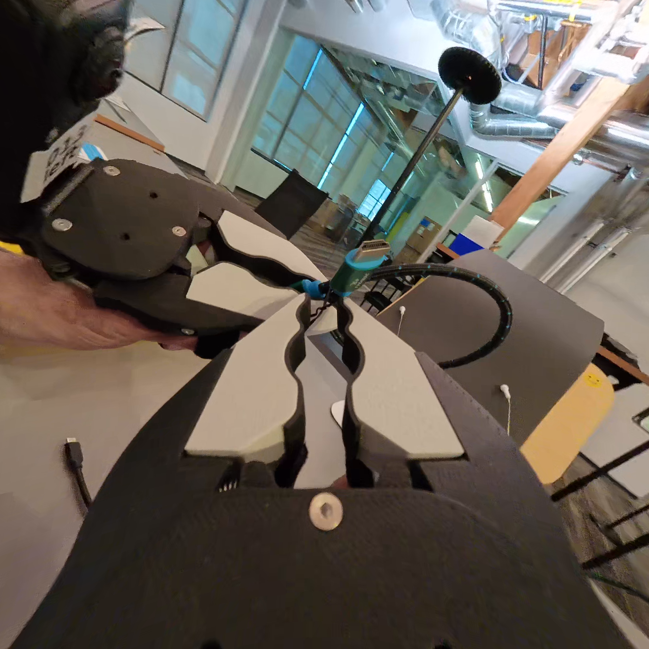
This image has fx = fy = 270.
**Question:** Estimate how far from the lens the dark panel near <544, 316> is. Report lengths in millimetres. Answer in a sentence.
**Answer:** Relative to the camera, the dark panel near <544, 316> sits at a depth of 518 mm.

**Question:** Say whether the spot at <444, 543> is located less than 35 mm from the camera that shot this. (yes/no)
**Answer:** No

**Question:** camera to the small black plug lead near <73, 453> distance pls
Report lengths in millimetres. Answer in a sentence.
**Answer:** The range from the camera to the small black plug lead near <73, 453> is 254 mm.

**Question:** What depth does the camera see the spot at <69, 503> at? Report lengths in millimetres. Answer in a sentence.
**Answer:** The range from the camera to the spot at <69, 503> is 233 mm.

